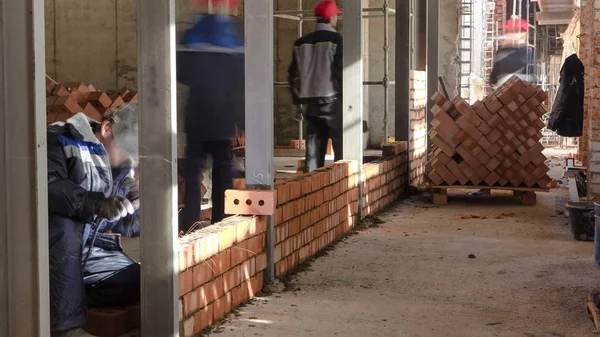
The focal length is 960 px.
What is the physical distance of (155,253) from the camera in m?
4.91

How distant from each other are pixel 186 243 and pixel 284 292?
1.49 metres

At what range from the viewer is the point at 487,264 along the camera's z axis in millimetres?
7758

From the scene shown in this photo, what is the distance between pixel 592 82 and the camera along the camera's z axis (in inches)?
405

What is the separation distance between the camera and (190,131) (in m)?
7.26

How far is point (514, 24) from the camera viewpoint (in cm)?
3197

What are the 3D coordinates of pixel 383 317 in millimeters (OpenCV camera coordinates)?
(514, 917, 5914)

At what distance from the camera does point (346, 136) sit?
31.8 ft

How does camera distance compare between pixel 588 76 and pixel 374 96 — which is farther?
pixel 374 96

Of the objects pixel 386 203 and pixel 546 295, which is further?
pixel 386 203

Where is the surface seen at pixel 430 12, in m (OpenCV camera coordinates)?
(1.92, -2.29, 14.11)

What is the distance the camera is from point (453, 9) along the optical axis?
18328mm

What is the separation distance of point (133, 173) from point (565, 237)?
4845mm

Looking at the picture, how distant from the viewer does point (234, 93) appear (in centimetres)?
727

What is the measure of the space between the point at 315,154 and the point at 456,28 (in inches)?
350

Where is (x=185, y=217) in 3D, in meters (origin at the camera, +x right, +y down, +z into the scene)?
(-0.88, 0.38, 7.37)

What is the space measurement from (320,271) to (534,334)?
223cm

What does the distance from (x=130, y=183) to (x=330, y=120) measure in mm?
4685

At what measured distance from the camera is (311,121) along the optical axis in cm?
1019

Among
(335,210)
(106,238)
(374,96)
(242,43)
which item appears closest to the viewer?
(106,238)

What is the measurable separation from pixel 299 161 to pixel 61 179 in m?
7.04

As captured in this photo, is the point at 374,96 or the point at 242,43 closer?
the point at 242,43

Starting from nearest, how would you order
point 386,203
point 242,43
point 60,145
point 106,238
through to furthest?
point 60,145 < point 106,238 < point 242,43 < point 386,203
